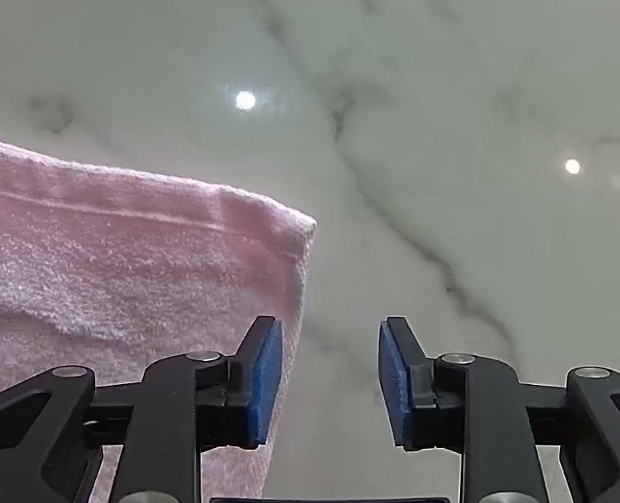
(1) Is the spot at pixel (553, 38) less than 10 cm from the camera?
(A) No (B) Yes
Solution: A
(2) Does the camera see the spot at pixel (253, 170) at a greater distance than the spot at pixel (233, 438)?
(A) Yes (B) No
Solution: A
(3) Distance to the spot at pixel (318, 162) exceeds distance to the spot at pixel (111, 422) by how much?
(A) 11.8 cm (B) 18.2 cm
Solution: A
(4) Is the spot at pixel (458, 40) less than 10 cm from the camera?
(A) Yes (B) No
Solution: B
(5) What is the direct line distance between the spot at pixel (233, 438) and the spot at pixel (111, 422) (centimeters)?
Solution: 2.0 cm.
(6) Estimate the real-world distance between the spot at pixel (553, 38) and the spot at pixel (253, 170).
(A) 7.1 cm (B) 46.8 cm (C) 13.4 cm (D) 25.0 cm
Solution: C
